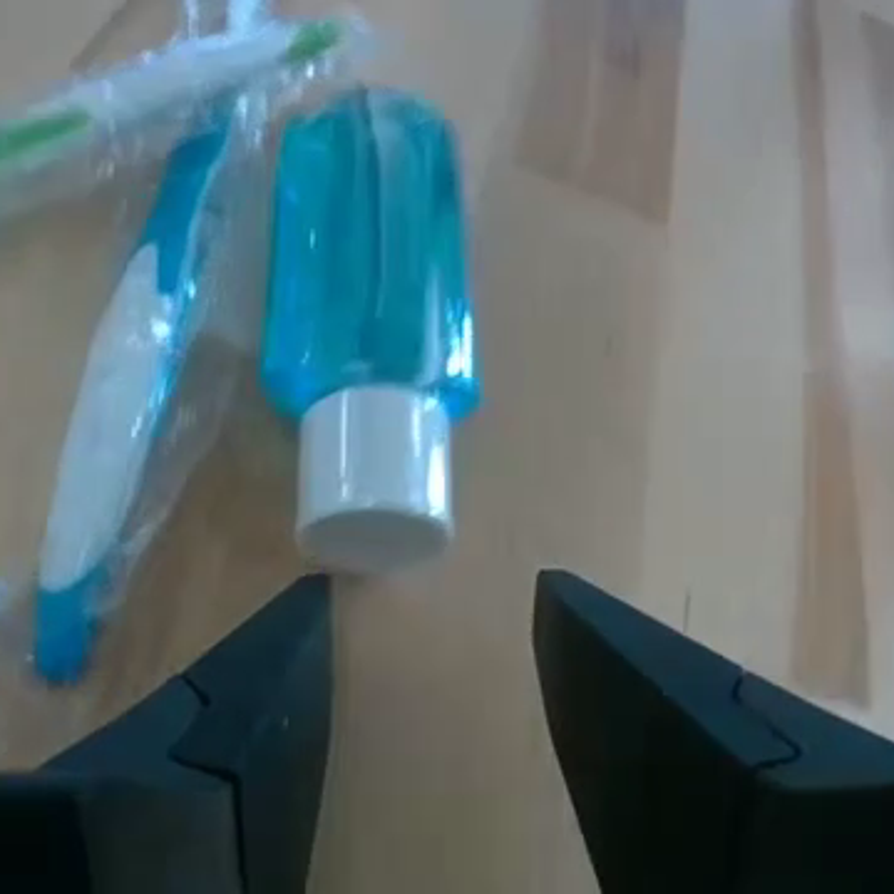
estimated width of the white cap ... 2.1 cm
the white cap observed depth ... 10.8 cm
